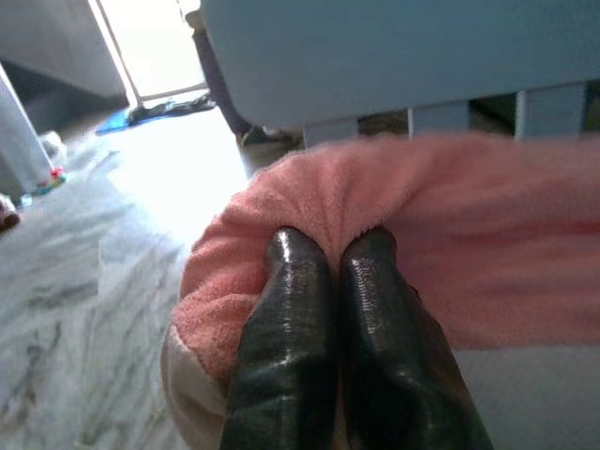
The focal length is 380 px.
(1) What is the true 3D distance from the spot at pixel (x=319, y=30) to the spot at pixel (x=514, y=252)?
Solution: roughly 20.7 cm
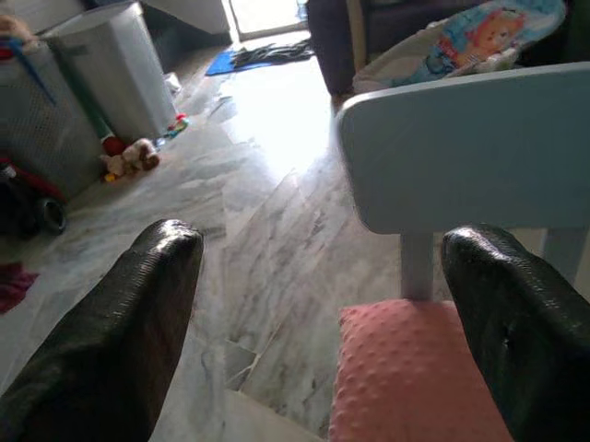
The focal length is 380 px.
(2) What is the true 3D distance from the spot at pixel (x=313, y=177) to the spot at pixel (x=367, y=260)?
Solution: roughly 43.8 cm
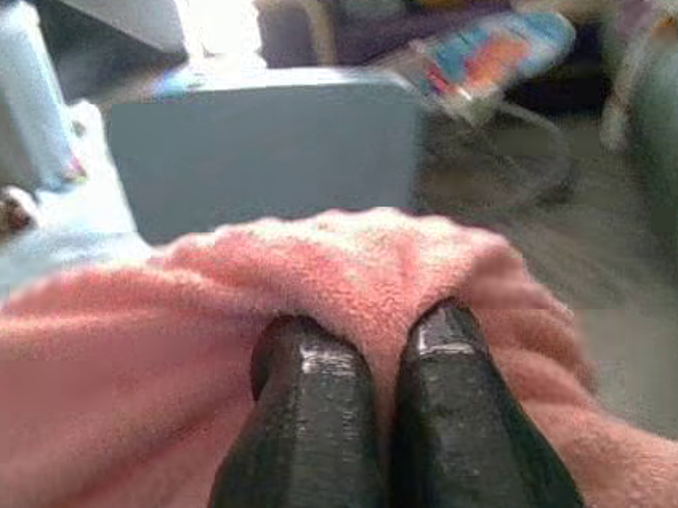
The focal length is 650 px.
(3) What is the true 3D distance from the spot at pixel (x=399, y=257) to the spot at pixel (x=470, y=318)?
Solution: roughly 1.6 cm
